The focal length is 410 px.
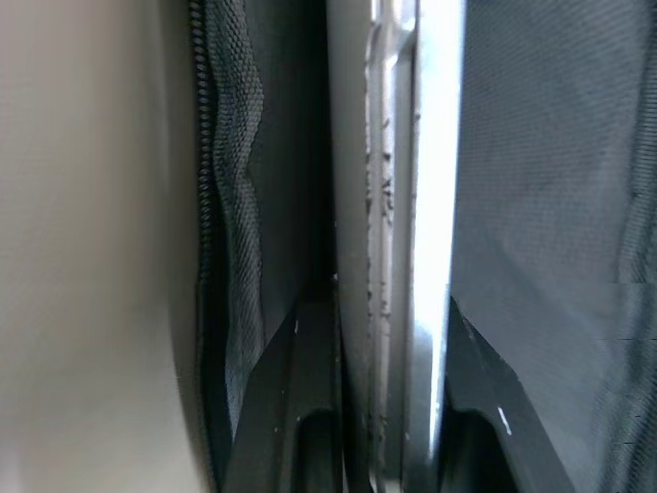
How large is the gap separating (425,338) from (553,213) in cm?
6.1

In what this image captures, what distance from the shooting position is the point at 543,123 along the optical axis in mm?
90

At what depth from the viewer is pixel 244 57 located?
67mm

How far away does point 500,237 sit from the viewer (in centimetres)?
10.0

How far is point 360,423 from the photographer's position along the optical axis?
2.48 inches

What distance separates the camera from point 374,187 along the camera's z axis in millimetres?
54

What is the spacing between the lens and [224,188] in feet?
0.242

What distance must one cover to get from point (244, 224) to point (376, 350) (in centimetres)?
3.5

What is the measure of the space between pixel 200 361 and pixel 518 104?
0.090 m

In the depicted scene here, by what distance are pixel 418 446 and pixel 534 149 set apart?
7.0 cm

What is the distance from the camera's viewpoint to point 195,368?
89 millimetres

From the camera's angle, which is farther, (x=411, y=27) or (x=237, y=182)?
(x=237, y=182)

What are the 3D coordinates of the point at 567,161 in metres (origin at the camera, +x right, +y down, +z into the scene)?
(0.054, -0.019, 0.092)

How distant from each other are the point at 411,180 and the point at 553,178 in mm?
59

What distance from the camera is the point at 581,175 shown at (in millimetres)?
93

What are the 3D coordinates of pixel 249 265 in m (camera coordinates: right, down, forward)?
(-0.016, 0.004, 0.078)

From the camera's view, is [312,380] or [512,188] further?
[512,188]

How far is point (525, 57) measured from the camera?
86 millimetres

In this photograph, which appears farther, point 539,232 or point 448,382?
point 539,232

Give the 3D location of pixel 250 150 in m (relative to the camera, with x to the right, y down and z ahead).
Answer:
(-0.014, -0.017, 0.072)

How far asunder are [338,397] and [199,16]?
6.7cm
